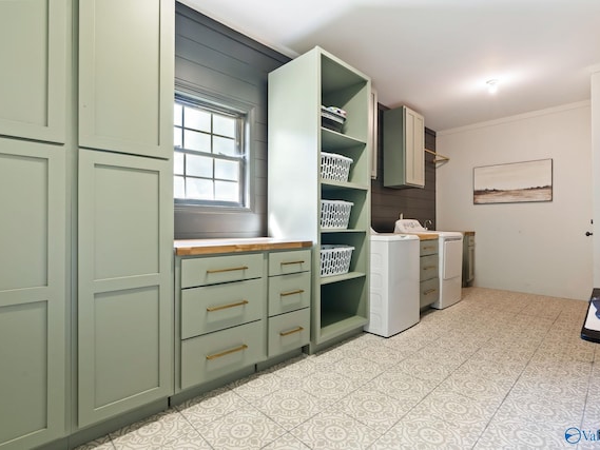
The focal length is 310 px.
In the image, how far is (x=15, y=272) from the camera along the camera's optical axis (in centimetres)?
114

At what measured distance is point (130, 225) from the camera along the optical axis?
1420mm

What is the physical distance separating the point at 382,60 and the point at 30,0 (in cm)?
267

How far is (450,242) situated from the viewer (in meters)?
3.71

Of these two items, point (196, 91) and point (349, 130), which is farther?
point (349, 130)

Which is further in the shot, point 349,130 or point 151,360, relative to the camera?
point 349,130

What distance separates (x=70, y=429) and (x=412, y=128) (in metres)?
4.29

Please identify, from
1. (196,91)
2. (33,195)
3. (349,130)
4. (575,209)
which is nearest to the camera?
(33,195)

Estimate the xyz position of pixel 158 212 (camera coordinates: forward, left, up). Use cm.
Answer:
(151, 70, 6)

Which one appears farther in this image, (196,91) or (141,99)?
(196,91)

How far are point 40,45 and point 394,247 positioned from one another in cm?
254

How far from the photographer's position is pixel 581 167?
13.3ft

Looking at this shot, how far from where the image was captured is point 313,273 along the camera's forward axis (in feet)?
7.58

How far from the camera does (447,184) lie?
5.17 m

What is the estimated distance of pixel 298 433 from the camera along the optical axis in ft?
4.70

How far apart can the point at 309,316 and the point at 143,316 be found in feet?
3.86

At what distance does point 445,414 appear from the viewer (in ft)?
5.24

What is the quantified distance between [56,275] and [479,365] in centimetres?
252

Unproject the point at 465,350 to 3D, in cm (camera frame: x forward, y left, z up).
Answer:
(243, -127, -97)

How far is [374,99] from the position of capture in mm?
3379

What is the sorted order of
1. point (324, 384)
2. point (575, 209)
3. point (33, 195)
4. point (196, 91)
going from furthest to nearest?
point (575, 209), point (196, 91), point (324, 384), point (33, 195)

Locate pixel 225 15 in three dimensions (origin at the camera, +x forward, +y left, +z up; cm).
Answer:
(228, 56, 155)

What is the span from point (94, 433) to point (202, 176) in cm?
164
